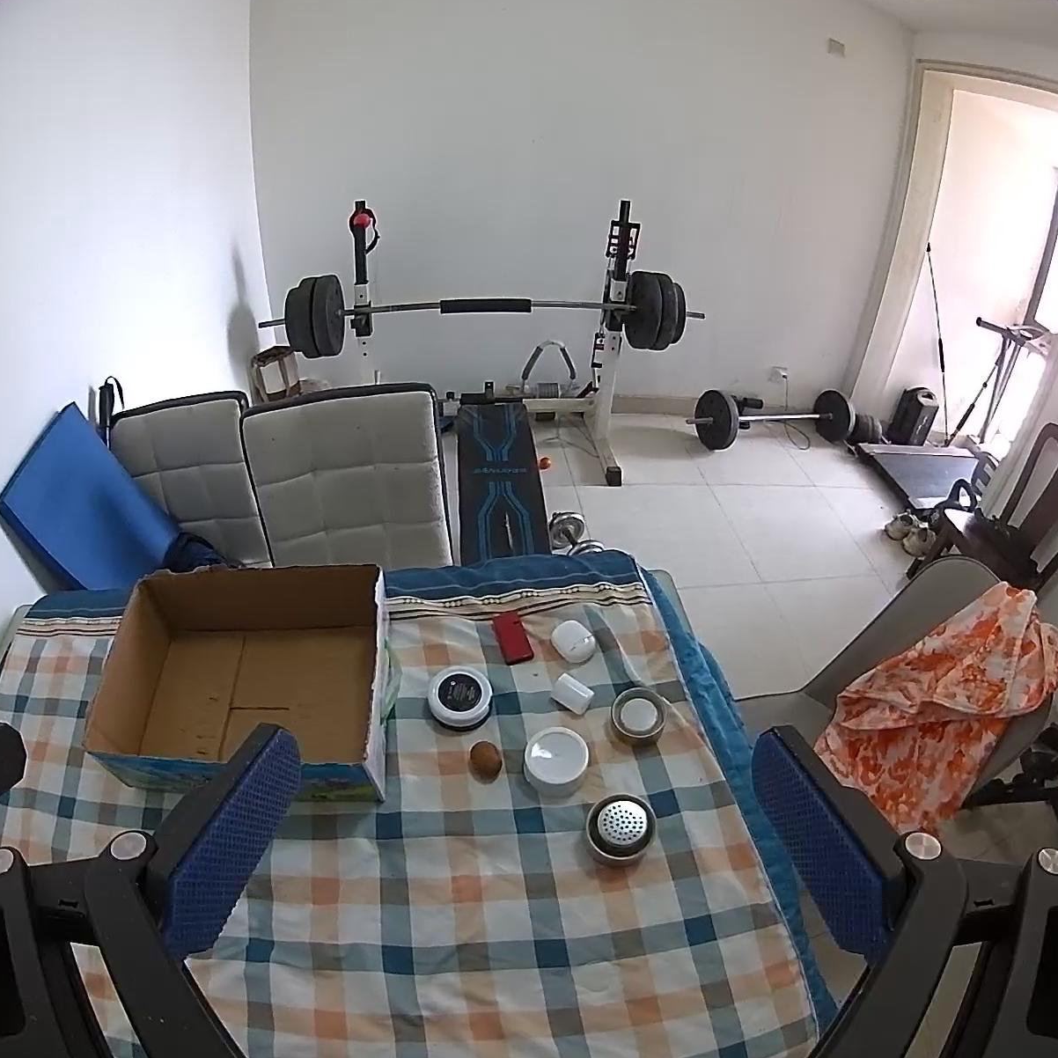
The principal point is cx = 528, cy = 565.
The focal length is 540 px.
Q1. Where in 3D space is the metal shaker lid, relative to the camera? Use the camera axes x right, y up, z forward and give the answer in inches.
A1. (3.7, -9.4, 18.3)

Q2. Give the brown ball's coordinates in the camera frame, in inches, with axes x right, y up, z forward.
A2. (-1.5, -7.7, 21.5)

Q3. Compute the position of the white jar relative to the camera in inches. Axis convention: x right, y up, z forward.
A3. (1.5, -7.6, 21.0)

